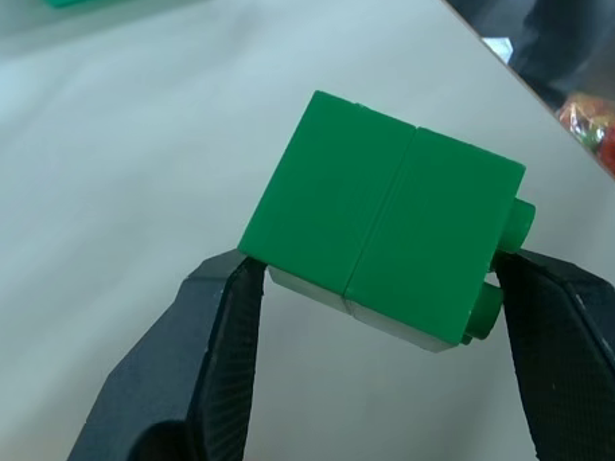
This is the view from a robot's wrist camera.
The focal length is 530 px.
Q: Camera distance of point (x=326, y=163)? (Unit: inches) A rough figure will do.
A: 4
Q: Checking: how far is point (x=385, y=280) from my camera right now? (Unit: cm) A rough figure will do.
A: 9
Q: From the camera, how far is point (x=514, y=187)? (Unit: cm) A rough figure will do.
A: 9
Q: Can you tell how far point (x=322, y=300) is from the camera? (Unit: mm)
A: 101
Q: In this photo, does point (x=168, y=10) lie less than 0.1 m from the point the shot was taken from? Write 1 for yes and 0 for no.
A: 0
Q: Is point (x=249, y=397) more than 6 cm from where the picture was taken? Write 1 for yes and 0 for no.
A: 1
